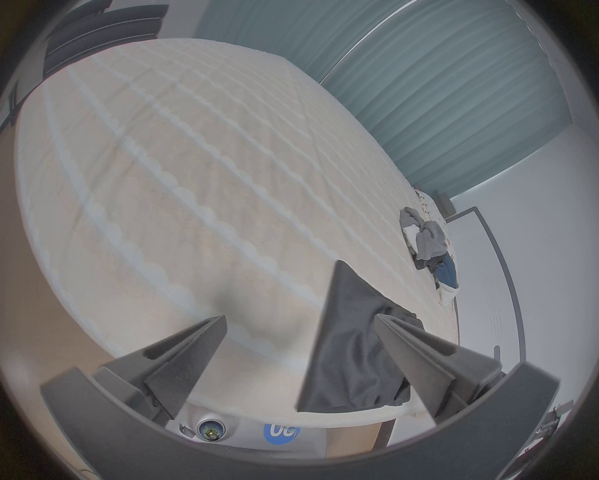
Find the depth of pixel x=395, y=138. 116.4 cm.
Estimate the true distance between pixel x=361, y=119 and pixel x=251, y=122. 139.5 cm.
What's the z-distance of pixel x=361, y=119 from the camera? 116.1 cm.
